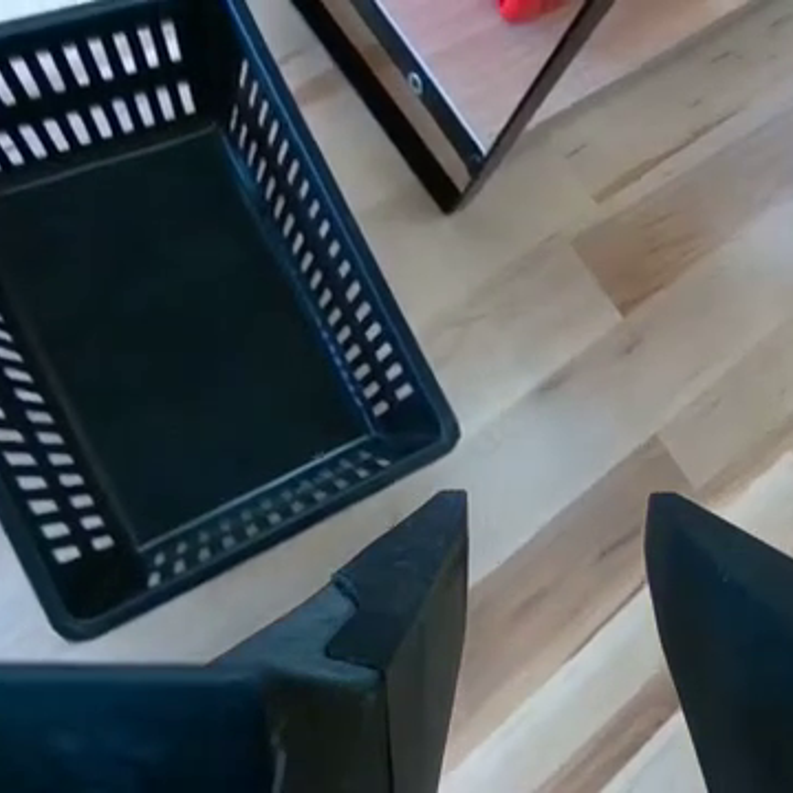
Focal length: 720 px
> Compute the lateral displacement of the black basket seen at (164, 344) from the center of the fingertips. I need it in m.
0.123 metres left
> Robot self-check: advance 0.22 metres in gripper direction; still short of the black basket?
No
